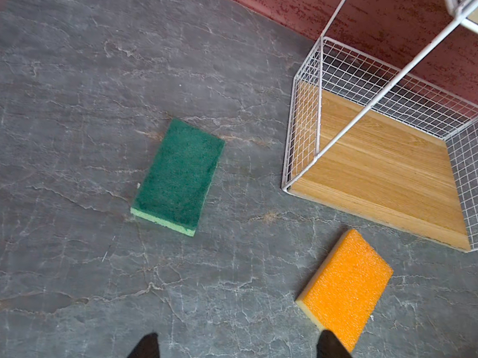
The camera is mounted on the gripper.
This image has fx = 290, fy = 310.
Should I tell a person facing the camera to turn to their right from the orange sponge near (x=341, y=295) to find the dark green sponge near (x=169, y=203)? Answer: yes
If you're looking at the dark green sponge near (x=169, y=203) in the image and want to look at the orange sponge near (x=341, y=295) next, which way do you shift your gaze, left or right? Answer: right
